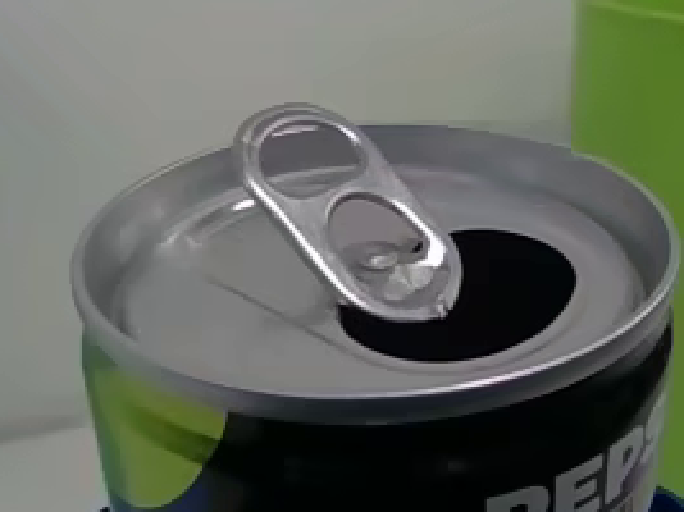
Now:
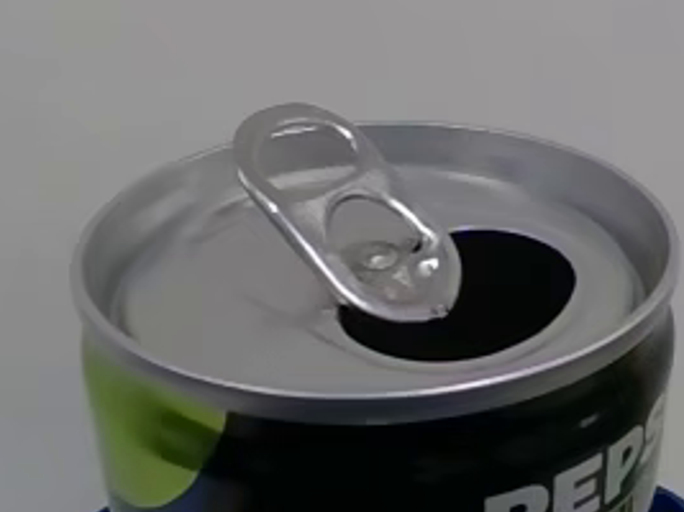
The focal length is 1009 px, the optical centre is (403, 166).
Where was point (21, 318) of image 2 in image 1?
out of view
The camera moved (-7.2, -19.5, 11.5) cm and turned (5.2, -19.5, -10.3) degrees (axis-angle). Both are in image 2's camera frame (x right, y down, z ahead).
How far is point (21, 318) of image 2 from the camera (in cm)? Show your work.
Match in image 1: out of view, so can't triangulate
Depth by eye ≈ 29.0 cm
